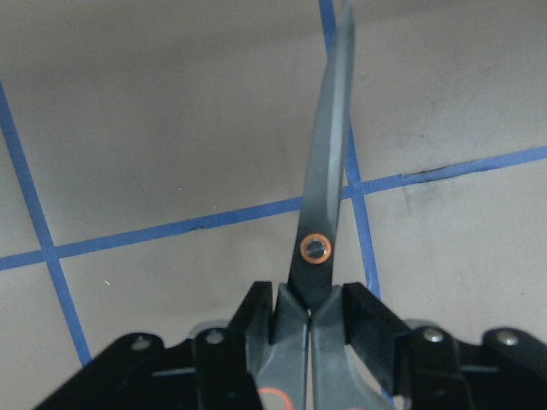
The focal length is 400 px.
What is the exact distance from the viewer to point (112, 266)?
0.306m

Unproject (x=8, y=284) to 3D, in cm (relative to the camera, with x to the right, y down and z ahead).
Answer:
(-20.8, 6.2, 30.3)

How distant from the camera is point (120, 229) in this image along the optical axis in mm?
302

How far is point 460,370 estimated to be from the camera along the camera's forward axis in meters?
0.090

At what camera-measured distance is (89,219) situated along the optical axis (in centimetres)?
29.9

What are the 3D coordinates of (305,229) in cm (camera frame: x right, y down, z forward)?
(0.9, 0.9, 14.6)

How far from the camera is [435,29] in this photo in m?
0.291

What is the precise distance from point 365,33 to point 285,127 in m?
0.088

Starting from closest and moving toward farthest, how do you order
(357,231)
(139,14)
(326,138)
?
1. (326,138)
2. (139,14)
3. (357,231)

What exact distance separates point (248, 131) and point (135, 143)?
82mm

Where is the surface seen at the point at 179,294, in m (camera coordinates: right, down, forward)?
(-0.080, 0.071, 0.314)

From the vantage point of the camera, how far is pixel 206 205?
0.303 metres

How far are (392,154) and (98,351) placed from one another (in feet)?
0.916

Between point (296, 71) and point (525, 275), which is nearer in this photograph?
point (296, 71)

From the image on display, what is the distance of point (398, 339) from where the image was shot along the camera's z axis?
107 millimetres

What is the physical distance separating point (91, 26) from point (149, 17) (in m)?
0.040

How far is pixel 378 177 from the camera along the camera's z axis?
0.308m

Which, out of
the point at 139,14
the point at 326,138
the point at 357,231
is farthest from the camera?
the point at 357,231

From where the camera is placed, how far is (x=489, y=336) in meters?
0.105

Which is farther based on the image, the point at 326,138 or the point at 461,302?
the point at 461,302

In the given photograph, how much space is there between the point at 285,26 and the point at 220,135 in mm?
90

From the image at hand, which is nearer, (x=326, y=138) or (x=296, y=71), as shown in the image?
(x=326, y=138)

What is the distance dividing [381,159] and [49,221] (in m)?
0.253
